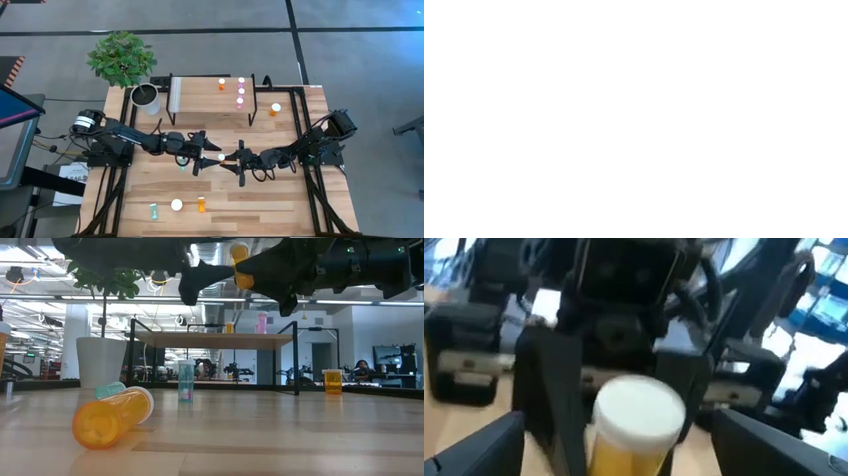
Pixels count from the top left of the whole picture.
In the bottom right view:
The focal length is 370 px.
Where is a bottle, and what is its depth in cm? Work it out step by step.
Location: (629, 452)
Edges: (593, 443), (658, 472)
Apparent span = √((658 - 593)² + (472 - 443)²) = 71 px
Physical span ≈ 2.1 cm
Depth = focal length × physical span / apparent span = 370 × 2.1 / 71 = 10.9 cm
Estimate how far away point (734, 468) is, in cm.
9.2
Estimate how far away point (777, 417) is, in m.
0.65
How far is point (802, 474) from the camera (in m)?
0.07
